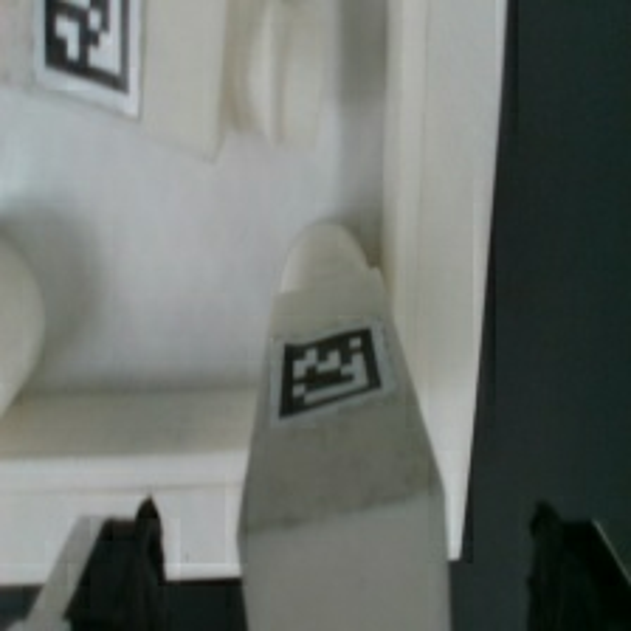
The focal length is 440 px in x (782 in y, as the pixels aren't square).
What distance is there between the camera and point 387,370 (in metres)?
0.089

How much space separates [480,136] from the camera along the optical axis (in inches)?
4.82

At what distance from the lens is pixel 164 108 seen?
112 millimetres

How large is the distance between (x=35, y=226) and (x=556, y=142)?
174 mm

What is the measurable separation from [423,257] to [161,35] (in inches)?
3.04

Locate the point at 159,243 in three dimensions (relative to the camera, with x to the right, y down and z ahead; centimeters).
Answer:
(-5.4, -1.3, 14.8)

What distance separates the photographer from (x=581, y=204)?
0.158 meters

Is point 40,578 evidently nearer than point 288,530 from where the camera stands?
No

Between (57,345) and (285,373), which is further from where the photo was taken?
(57,345)

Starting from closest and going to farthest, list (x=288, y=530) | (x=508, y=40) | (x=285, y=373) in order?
1. (x=288, y=530)
2. (x=285, y=373)
3. (x=508, y=40)

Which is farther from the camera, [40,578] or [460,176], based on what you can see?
[40,578]

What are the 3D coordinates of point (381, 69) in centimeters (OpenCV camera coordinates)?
(2.0, -4.3, 14.2)

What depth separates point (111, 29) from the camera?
10.7 cm

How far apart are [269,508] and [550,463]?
152 millimetres

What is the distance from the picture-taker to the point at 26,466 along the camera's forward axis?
0.447ft

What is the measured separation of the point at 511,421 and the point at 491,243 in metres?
0.043

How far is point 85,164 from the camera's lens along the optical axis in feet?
0.465

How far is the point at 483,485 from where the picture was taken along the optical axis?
0.592 ft

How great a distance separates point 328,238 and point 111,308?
0.075 meters

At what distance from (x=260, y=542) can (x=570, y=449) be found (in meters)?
0.159

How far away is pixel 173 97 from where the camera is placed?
11.1cm

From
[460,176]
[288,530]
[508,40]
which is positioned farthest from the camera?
[508,40]

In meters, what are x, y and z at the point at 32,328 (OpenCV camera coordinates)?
(-0.093, 0.003, 0.144)
